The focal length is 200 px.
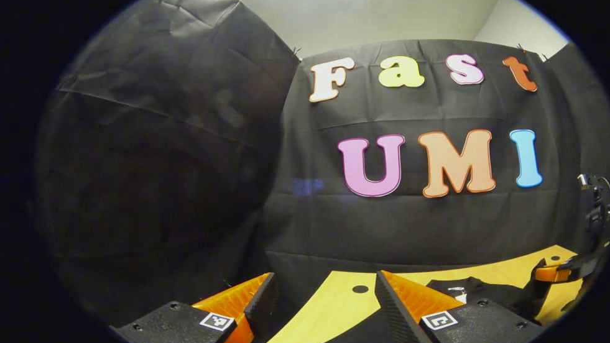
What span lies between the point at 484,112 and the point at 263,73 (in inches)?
39.48

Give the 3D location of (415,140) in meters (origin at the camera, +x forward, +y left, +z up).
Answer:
(0.716, -0.455, 0.155)

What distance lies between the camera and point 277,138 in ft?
3.269

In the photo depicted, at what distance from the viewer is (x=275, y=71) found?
2.844 feet

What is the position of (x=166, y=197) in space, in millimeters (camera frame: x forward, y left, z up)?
(426, 374, -71)

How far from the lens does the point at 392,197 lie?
0.745m

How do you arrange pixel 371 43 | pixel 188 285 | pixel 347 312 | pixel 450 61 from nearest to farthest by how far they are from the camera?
1. pixel 347 312
2. pixel 188 285
3. pixel 450 61
4. pixel 371 43

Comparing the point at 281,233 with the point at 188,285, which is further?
the point at 281,233

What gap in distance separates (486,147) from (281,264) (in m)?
1.163

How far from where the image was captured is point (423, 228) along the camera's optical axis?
0.659m

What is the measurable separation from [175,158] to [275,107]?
61.0 cm

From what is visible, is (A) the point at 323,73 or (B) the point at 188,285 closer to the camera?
(B) the point at 188,285

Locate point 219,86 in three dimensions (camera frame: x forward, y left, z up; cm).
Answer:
(57.1, 30.2, 33.2)

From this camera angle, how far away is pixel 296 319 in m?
0.356

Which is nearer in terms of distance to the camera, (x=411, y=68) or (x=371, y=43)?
(x=411, y=68)

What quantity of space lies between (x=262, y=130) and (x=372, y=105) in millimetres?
524

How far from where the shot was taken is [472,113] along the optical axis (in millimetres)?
572

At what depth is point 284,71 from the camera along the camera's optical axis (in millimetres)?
939

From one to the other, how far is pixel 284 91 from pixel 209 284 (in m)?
1.055

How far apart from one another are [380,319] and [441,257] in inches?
18.98

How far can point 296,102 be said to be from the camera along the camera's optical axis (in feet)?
3.417

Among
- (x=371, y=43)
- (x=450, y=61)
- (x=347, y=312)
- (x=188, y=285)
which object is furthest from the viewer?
(x=371, y=43)

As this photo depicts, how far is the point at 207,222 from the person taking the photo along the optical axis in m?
0.572
